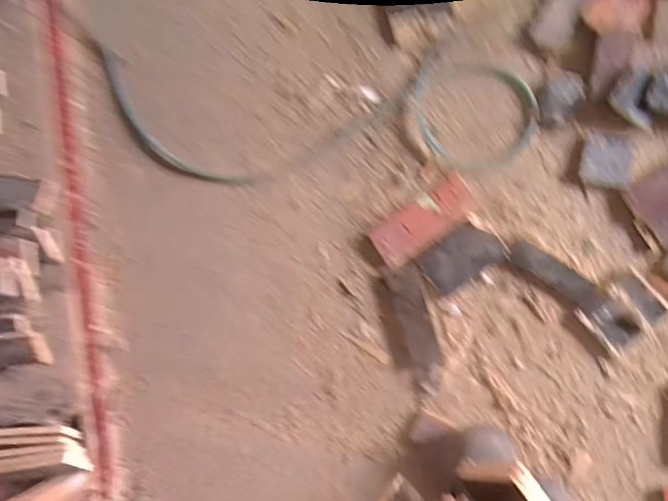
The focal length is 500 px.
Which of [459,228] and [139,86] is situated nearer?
[459,228]

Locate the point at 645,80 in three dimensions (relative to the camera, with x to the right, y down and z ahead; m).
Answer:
(0.520, -0.284, 0.806)

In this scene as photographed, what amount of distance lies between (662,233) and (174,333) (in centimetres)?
90.7

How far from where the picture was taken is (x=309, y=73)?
950mm

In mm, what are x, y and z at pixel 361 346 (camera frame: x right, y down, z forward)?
(53, 184, 952)

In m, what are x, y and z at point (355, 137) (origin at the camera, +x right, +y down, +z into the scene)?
(0.040, -0.212, 0.934)

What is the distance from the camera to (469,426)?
0.91 m

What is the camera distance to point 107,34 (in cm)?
97.9

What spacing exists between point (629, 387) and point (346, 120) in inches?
27.67

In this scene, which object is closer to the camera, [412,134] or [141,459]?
[412,134]

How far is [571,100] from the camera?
0.85 m

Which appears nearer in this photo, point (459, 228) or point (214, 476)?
point (459, 228)

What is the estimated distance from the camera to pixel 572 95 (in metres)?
0.84

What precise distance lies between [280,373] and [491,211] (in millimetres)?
500

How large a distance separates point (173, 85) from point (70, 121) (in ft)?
0.69

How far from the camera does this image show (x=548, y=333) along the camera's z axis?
2.936 feet

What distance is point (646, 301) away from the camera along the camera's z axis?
2.773ft

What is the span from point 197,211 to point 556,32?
732 mm

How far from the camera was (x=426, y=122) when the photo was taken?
90.8 cm

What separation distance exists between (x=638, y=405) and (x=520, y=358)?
0.712 ft

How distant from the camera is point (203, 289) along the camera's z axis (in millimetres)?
973
